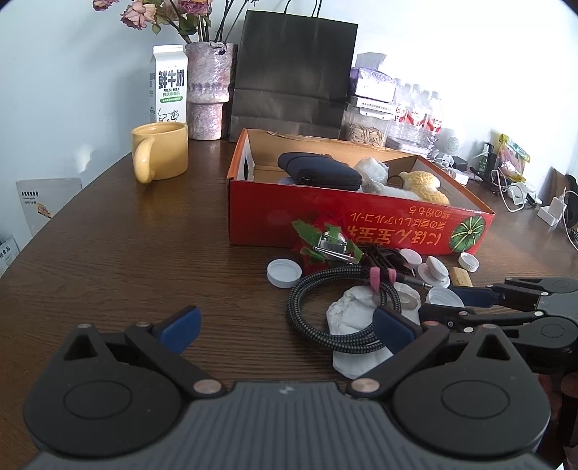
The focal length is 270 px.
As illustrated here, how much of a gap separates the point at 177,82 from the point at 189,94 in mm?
49

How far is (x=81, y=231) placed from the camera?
25.4 centimetres

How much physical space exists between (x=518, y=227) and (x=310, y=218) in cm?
55.8

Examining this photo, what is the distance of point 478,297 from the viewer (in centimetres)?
20.0

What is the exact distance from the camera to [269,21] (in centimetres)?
44.8

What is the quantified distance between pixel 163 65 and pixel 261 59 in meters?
0.213

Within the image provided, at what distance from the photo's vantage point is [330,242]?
0.768ft

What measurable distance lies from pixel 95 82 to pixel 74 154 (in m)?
0.262

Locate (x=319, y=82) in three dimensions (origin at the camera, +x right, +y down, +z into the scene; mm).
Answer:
(72, -354, 526)

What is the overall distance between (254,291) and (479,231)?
289 mm

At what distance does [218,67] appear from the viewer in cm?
48.7

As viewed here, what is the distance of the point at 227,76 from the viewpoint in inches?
20.29

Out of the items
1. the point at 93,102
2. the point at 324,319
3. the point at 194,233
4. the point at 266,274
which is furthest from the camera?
the point at 93,102

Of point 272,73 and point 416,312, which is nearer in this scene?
point 416,312

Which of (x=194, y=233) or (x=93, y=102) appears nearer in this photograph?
(x=194, y=233)

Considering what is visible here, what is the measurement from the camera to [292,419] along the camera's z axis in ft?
0.157

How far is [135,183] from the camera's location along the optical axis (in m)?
0.370

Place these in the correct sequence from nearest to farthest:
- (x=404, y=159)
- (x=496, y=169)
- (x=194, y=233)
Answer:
(x=194, y=233)
(x=404, y=159)
(x=496, y=169)

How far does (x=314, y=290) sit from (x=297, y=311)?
0.139 feet

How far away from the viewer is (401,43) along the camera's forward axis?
21.30 inches

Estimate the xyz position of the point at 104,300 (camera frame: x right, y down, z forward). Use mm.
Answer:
(-154, 50, 186)

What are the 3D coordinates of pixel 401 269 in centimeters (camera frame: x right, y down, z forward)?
(11.2, 2.7, 24.6)
